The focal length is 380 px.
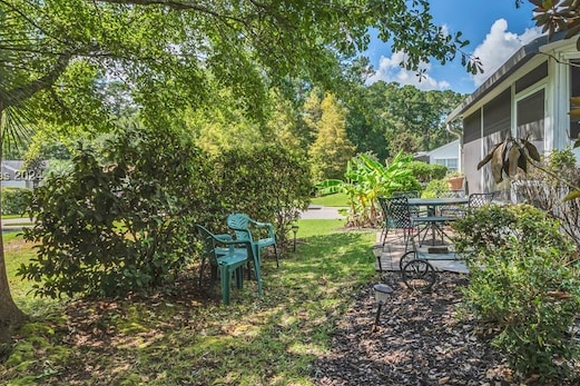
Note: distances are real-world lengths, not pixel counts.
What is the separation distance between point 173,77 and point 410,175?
25.0ft

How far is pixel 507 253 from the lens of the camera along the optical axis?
3.31 m

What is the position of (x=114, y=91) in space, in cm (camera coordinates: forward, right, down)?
(625, -280, -163)

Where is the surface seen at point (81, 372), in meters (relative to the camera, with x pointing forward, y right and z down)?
(3.34, -1.71, 1.47)

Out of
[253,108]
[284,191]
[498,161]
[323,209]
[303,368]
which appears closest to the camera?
[498,161]

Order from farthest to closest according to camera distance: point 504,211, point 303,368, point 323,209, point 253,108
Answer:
1. point 323,209
2. point 253,108
3. point 504,211
4. point 303,368

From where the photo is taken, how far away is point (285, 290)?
5459mm

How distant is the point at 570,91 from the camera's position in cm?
553

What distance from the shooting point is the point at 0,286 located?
365cm

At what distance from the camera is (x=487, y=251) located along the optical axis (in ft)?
12.4

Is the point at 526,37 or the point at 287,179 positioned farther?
the point at 287,179

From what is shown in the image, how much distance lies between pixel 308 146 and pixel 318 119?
4295 mm

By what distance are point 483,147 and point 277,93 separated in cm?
781

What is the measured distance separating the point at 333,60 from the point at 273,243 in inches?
114

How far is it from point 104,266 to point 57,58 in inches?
107

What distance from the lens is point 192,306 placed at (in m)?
4.82

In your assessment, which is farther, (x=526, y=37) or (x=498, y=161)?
(x=526, y=37)

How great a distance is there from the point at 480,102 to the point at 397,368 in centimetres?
1068

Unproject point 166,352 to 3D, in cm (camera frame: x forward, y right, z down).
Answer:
(369, -113, 147)

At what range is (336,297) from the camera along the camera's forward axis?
5046mm

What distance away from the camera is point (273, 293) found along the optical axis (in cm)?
538

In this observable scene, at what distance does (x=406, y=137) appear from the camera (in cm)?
3714

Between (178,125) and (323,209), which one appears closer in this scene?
(178,125)
